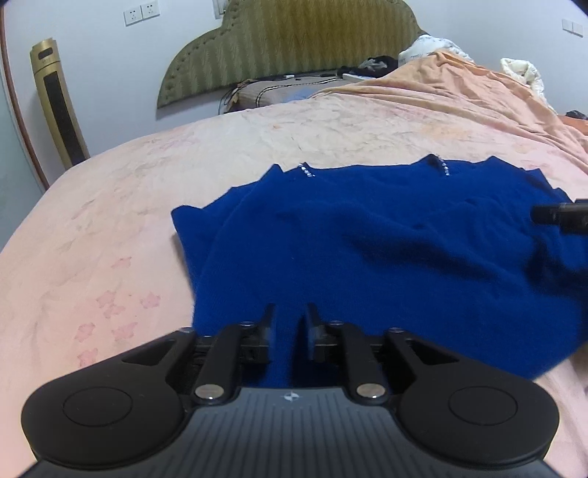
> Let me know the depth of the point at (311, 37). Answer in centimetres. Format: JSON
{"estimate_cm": 121}
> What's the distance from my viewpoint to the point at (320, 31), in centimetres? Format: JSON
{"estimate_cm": 121}
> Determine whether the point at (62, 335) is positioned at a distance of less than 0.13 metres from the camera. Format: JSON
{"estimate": false}
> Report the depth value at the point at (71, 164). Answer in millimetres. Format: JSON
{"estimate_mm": 858}
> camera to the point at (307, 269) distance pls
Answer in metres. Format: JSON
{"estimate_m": 0.17}
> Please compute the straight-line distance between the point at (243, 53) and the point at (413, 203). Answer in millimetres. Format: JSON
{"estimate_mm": 1332}
